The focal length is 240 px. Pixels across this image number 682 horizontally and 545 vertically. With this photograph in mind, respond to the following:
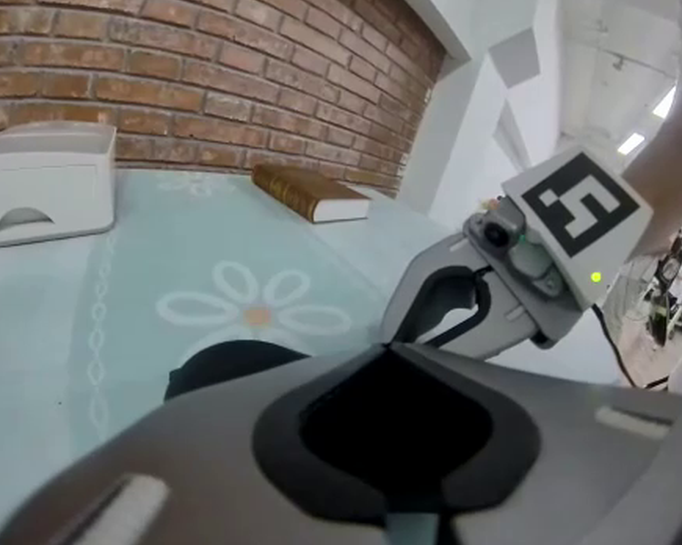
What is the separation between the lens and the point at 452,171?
0.87 metres

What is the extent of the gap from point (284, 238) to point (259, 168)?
23.8cm

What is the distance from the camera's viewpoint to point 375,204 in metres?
0.63

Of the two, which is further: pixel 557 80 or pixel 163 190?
pixel 557 80

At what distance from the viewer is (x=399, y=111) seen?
2.472 ft

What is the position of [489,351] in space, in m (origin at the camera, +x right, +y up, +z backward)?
(0.087, -0.051, -0.124)

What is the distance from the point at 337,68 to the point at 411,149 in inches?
20.35

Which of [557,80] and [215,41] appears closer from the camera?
[215,41]

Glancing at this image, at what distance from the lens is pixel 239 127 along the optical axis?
49.1cm

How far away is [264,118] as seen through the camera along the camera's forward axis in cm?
51.1

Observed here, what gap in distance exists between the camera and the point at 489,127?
87.7 cm

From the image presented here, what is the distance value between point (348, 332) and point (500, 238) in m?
0.14

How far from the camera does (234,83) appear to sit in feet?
1.38

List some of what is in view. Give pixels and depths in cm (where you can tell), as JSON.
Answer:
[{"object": "brown book", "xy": [315, 196], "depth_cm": 37.6}, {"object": "white box", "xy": [32, 184]}]

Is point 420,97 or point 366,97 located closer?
point 366,97

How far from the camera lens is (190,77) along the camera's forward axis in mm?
361

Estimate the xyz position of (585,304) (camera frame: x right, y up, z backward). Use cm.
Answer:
(12.5, -2.3, -8.6)

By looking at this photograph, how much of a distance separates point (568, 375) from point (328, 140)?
775 millimetres
